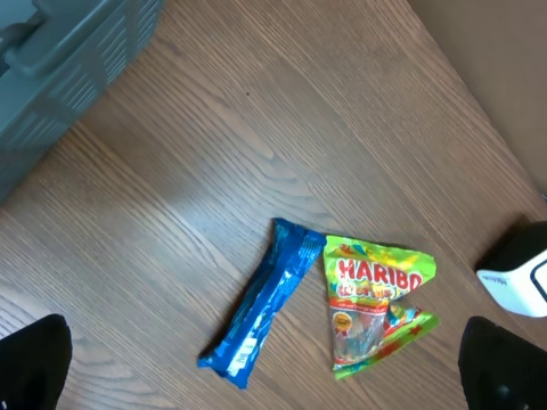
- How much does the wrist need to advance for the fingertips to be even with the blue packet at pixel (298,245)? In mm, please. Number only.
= 261
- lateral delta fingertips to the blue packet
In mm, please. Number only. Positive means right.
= +40
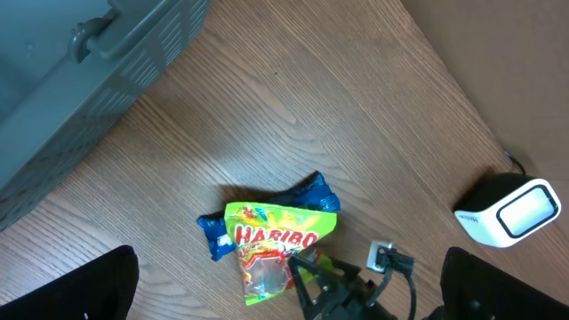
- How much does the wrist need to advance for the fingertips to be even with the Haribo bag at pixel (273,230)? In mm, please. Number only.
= 225
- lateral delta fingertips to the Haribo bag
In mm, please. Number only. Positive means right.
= -16
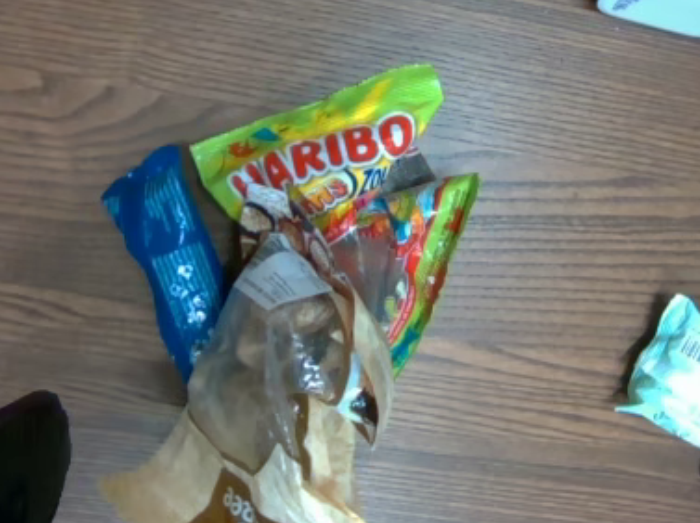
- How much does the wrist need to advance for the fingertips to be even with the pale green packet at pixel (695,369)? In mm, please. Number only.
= 215
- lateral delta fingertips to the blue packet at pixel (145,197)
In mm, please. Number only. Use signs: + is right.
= -116
